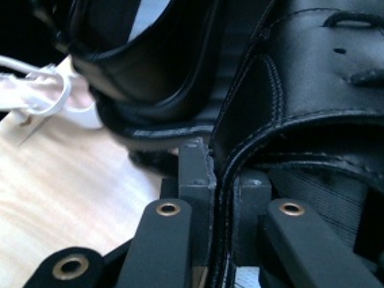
Is the spot at pixel x=368, y=277 at less than 10cm from the camera? yes
Is the spot at pixel x=173, y=61 at less than 10cm from the camera? no
Is the spot at pixel x=226, y=160 at less than 5cm from the camera? no
Is the spot at pixel x=357, y=108 at less than 12cm from the camera? yes
Is the spot at pixel x=104, y=126 at less than 10cm from the camera? no
Is the spot at pixel x=277, y=118 at less than 5cm from the camera? no
Between the spot at pixel x=226, y=160 and the spot at pixel x=357, y=108, what's the distance? Measure in cm. Reply in plain English. approx 3.7cm
What is the distance between the camera and the spot at pixel x=225, y=80? Measure in cm. Reply in plain English. The spot at pixel x=225, y=80 sits about 23.4cm away.
